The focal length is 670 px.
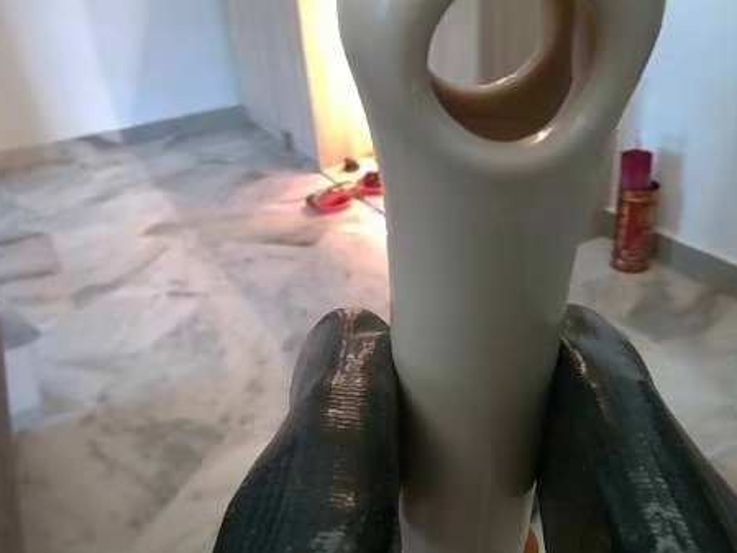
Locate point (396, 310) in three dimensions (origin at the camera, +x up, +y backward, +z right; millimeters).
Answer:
(-4, -79, 3)

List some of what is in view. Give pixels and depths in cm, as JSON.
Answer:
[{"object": "cream broom handle", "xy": [496, 166], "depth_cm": 6.2}]

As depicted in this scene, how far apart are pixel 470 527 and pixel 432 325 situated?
34mm

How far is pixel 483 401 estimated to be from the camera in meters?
0.076

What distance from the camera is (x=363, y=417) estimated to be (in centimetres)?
7.1

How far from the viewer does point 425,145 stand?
2.49 inches

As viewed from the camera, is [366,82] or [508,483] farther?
[508,483]

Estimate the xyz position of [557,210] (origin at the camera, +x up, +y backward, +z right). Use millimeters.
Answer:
(6, -65, 19)

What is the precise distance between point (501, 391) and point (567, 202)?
23mm

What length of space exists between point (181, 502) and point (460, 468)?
1.149 metres

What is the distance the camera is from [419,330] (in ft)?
0.245

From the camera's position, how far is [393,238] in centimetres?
7.4

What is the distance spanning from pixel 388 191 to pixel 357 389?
22 millimetres

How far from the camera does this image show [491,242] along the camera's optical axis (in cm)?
6.6

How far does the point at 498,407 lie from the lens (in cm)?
7.6

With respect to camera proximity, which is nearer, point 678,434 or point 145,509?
point 678,434

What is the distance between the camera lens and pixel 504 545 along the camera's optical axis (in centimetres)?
9.4
